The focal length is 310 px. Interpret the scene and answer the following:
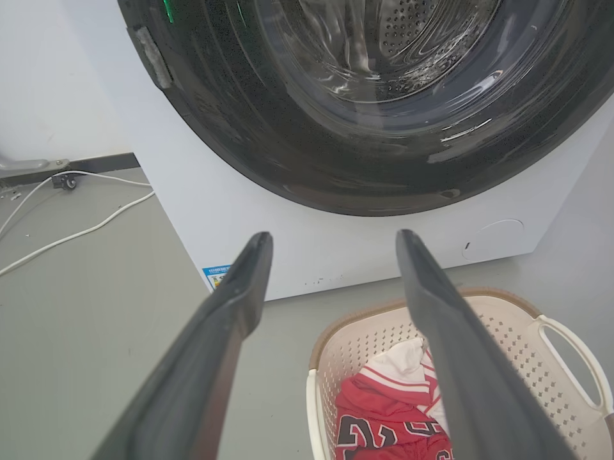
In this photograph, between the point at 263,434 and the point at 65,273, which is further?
the point at 65,273

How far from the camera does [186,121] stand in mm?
298

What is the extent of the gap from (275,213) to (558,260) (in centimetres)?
58.0

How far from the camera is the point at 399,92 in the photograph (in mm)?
358

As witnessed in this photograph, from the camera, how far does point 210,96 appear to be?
288 millimetres

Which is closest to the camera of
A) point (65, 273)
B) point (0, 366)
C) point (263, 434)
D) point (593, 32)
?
point (593, 32)

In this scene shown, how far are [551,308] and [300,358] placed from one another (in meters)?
0.451

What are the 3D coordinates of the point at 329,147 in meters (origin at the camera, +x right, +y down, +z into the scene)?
(0.026, -0.092, 0.344)

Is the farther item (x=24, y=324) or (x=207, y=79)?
(x=24, y=324)

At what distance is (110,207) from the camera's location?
0.896 metres

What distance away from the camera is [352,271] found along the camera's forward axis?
0.541 meters

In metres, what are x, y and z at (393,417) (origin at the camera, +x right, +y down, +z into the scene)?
(0.114, 0.250, 0.407)

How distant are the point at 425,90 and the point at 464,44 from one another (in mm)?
65

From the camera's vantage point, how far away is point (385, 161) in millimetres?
359

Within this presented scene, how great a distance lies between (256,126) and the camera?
314mm

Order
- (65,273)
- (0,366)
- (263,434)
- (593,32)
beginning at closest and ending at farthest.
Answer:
(593,32)
(263,434)
(0,366)
(65,273)

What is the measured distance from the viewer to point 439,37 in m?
0.333

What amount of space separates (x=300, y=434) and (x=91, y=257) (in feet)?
2.061

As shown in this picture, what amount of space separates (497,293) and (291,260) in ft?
0.977

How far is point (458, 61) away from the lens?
0.341 meters

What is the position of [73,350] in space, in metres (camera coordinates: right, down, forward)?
(-0.418, 0.217, 0.595)

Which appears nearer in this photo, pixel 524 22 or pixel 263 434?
pixel 524 22

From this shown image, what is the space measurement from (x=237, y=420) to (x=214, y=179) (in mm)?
351
